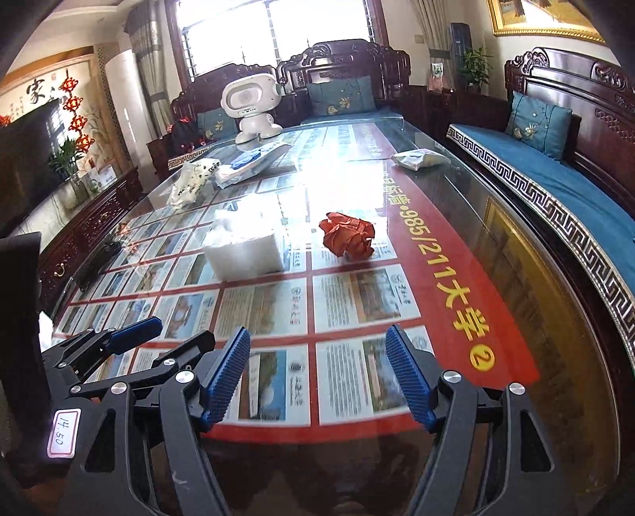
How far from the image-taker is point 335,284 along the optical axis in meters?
0.251

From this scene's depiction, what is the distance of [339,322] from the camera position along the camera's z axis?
0.216 metres

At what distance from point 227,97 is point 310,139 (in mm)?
459

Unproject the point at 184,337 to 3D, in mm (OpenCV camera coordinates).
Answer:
(-140, 76, 227)

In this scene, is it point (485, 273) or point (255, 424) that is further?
point (485, 273)

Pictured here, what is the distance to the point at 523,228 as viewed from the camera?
263 millimetres

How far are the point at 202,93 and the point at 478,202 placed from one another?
2.415 meters

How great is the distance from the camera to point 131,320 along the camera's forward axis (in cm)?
25.4

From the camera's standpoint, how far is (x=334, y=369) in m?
0.182

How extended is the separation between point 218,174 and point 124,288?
331 millimetres

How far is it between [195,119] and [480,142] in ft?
7.357

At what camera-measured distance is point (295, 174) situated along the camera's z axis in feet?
1.659

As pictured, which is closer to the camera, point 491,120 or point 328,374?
point 328,374

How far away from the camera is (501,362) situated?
0.492 feet

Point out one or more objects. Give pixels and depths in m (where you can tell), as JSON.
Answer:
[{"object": "white tissue pack", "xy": [243, 247], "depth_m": 0.253}, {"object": "bench", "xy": [561, 188]}]

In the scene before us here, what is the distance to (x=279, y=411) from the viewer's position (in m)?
0.162

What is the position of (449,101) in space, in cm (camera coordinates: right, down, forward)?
(80.5, -99.5, 105.2)

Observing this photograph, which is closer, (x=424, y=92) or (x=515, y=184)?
(x=515, y=184)
